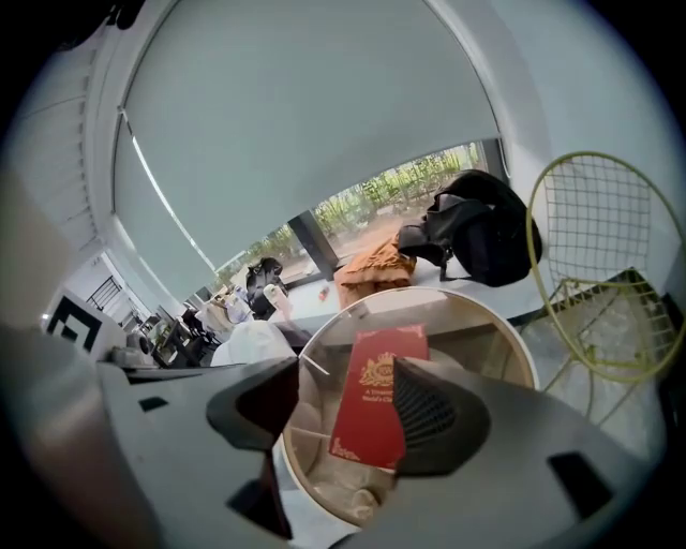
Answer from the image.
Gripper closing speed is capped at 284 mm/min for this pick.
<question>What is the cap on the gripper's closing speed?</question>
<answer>The closing speed is capped at 284 mm/min.</answer>
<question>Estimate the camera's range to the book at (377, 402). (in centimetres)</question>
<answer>24 cm</answer>
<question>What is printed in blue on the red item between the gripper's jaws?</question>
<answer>The printing is gold, not blue.</answer>
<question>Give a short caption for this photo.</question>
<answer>Gripper reaching for a red booklet by a window</answer>
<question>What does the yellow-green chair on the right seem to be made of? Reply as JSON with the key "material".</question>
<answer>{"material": "metal wire"}</answer>
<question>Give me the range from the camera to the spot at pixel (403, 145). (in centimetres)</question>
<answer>40 cm</answer>
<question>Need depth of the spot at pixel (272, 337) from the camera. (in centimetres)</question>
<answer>71 cm</answer>
